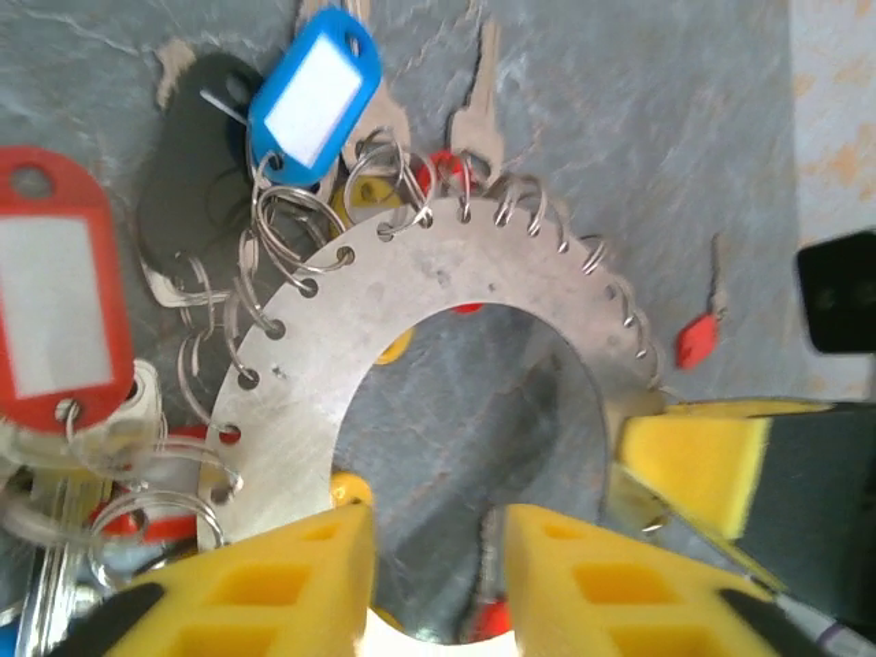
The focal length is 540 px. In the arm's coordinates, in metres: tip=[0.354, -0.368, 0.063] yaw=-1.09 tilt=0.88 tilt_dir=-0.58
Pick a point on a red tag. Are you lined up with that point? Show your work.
Red tag: at (698, 338)
Going straight down, the gripper lands at: (314, 477)
Offset right in the picture ≈ 0.248 m
Offset up in the picture ≈ 0.012 m
Picture right, in the arm's axes = (cos(yaw), sin(yaw)) = (cos(-1.09), sin(-1.09)) = (0.462, -0.887)
Picture up, in the arm's axes = (-sin(yaw), cos(yaw)) = (0.887, 0.462)
Move = offset right × picture right + offset up × picture up = 0.248 × (0.462, -0.887) + 0.012 × (0.887, 0.462) = (0.125, -0.214) m
Goal = tip + move = (0.354, -0.368) + (0.125, -0.214) = (0.479, -0.582) m
Distance to move = √(0.125² + (-0.214)²) = 0.248 m
Lined up (within 0.02 m)? 0.248 ≥ 0.02, so no
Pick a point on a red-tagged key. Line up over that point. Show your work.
Red-tagged key: at (65, 334)
Going straight down, the gripper lands at: (314, 477)
Offset right in the picture ≈ -0.044 m
Offset up in the picture ≈ 0.034 m
Picture right, in the arm's axes = (cos(yaw), sin(yaw)) = (cos(-1.09), sin(-1.09)) = (0.462, -0.887)
Picture up, in the arm's axes = (-sin(yaw), cos(yaw)) = (0.887, 0.462)
Move = offset right × picture right + offset up × picture up = -0.044 × (0.462, -0.887) + 0.034 × (0.887, 0.462) = (0.010, 0.055) m
Goal = tip + move = (0.354, -0.368) + (0.010, 0.055) = (0.364, -0.313) m
Distance to move = √(0.010² + 0.055²) = 0.056 m
Lined up already (within 0.02 m)? 0.056 ≥ 0.02, so no
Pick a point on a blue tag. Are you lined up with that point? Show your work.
Blue tag: at (308, 106)
Going straight down, the gripper lands at: (314, 477)
Offset right in the picture ≈ 0.005 m
Offset up in the picture ≈ 0.083 m
Picture right, in the arm's axes = (cos(yaw), sin(yaw)) = (cos(-1.09), sin(-1.09)) = (0.462, -0.887)
Picture up, in the arm's axes = (-sin(yaw), cos(yaw)) = (0.887, 0.462)
Move = offset right × picture right + offset up × picture up = 0.005 × (0.462, -0.887) + 0.083 × (0.887, 0.462) = (0.076, 0.034) m
Goal = tip + move = (0.354, -0.368) + (0.076, 0.034) = (0.430, -0.334) m
Distance to move = √(0.076² + 0.034²) = 0.083 m
Lined up (within 0.02 m)? 0.083 ≥ 0.02, so no
